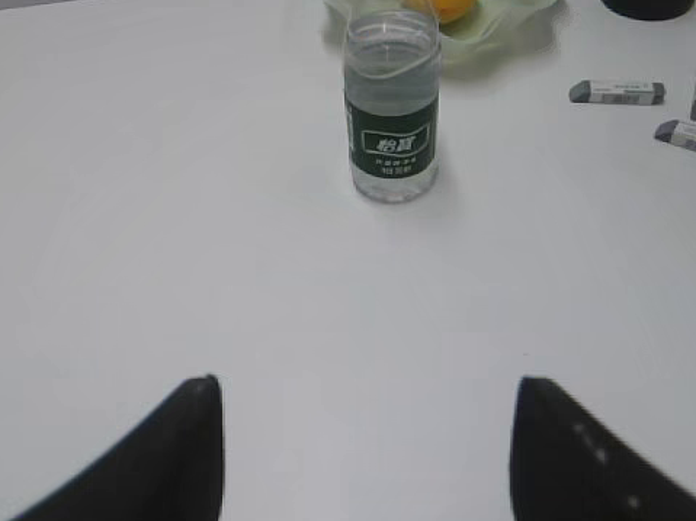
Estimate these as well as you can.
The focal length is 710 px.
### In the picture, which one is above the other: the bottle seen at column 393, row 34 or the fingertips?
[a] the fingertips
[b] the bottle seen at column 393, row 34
[b] the bottle seen at column 393, row 34

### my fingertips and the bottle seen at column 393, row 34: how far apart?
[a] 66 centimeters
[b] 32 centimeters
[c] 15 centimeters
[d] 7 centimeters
[b] 32 centimeters

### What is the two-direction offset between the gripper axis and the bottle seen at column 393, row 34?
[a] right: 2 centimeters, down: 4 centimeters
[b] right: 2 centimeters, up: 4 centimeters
[b] right: 2 centimeters, up: 4 centimeters

